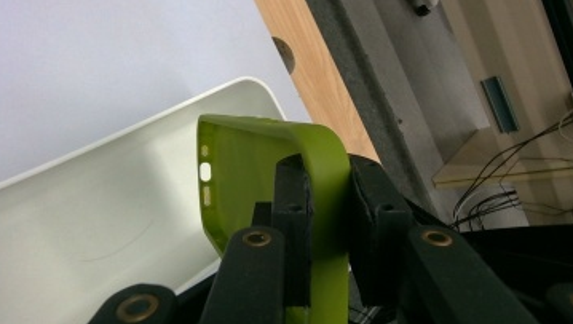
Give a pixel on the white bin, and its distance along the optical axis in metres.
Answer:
(77, 211), 0.252 metres

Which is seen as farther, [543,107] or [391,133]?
[391,133]

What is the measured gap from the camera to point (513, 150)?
1.262 m

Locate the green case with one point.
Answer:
(276, 152)

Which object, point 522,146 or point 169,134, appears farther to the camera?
point 522,146

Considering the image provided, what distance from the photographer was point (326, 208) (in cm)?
8.8

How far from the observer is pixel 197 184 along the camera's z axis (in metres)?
0.306

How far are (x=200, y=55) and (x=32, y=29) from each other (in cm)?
12.7

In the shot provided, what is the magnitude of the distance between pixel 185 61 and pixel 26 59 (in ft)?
0.388

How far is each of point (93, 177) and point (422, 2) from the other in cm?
193.9

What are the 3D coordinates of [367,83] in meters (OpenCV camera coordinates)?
(0.343, -0.330, 1.454)

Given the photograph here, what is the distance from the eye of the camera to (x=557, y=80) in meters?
1.090

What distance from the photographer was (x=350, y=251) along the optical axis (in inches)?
3.58

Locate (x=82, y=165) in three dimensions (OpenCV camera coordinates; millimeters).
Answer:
(-151, 2, 259)

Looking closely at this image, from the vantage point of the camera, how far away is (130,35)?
0.966ft

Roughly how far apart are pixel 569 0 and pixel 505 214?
0.972 m

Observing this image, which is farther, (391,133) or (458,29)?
(391,133)

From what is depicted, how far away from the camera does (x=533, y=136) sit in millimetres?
1196

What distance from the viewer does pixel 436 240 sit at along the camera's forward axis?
0.071 meters
